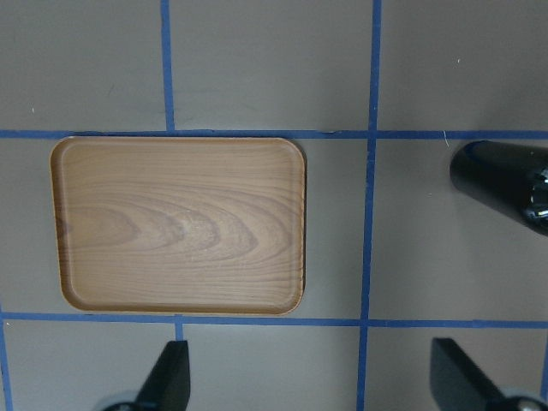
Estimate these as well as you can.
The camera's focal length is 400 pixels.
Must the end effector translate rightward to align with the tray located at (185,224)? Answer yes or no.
no
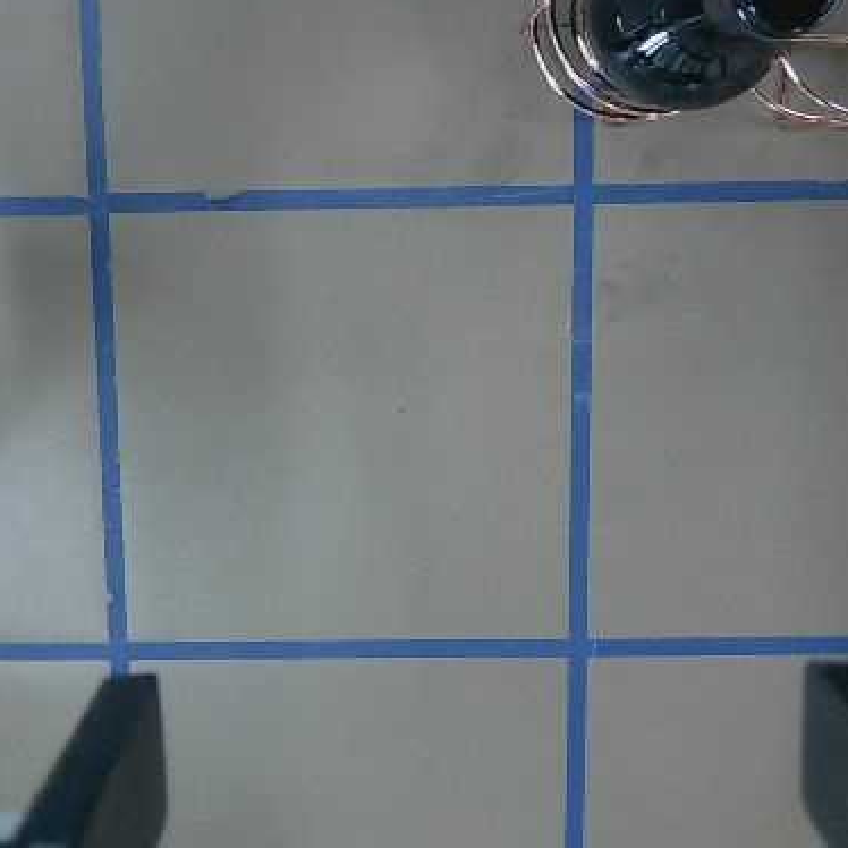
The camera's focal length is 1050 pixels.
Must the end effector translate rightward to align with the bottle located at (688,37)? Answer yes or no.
yes
